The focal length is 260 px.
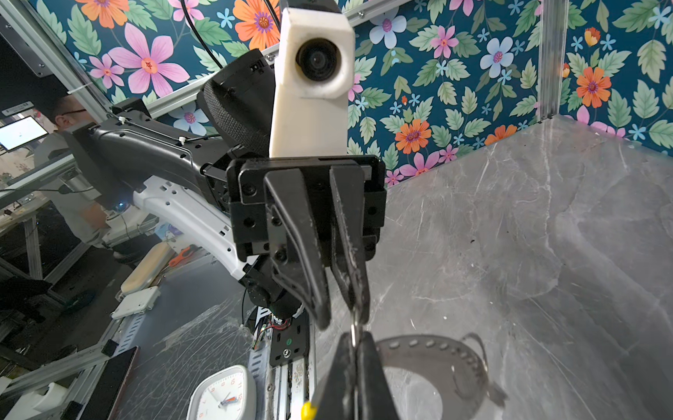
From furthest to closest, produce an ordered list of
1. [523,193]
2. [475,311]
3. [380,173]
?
[523,193]
[475,311]
[380,173]

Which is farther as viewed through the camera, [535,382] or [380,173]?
[535,382]

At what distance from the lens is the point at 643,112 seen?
1.532ft

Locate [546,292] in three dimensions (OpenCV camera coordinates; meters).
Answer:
(0.310, 0.114, 0.372)

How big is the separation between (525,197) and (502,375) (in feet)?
1.08

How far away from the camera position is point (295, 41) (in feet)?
0.37

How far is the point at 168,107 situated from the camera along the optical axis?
0.59 meters

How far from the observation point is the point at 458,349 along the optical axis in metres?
0.37

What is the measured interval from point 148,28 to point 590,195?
90.0 centimetres

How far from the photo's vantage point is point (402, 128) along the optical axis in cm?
70.4

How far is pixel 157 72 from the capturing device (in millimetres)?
577

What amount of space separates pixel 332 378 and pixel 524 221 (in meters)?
0.53

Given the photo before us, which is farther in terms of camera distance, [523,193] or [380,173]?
[523,193]

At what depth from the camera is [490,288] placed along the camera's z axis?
0.41m

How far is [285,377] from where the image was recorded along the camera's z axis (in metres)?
0.45

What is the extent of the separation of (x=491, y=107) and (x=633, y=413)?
64.8 centimetres

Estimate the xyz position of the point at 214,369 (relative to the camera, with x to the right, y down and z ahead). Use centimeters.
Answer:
(-22.1, 27.4, 51.7)
